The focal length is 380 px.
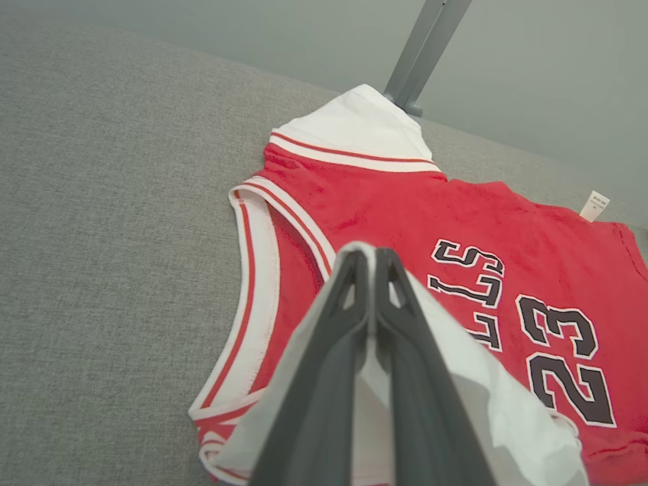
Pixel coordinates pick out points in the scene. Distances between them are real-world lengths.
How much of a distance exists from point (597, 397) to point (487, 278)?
0.120 metres

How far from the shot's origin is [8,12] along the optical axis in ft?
1.099

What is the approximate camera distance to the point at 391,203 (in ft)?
0.988

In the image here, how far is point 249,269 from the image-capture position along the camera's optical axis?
0.236 m

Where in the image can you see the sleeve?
(521, 437)

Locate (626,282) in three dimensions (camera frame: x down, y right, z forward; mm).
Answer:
(41, 313, 354)

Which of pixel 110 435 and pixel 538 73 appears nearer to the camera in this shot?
pixel 110 435

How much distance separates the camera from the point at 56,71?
29.9cm

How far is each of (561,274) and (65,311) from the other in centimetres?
36.8

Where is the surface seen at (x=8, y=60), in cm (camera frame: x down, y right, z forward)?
(-13.9, -24.0, 29.3)

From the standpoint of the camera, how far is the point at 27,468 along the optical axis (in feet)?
0.518

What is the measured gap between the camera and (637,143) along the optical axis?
83.8 cm

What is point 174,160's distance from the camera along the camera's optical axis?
0.273m

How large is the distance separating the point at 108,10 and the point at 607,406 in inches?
32.06

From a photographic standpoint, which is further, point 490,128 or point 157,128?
point 490,128

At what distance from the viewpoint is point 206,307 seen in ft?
0.709

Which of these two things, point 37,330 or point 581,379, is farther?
point 581,379

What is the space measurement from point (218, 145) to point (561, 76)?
74.5cm
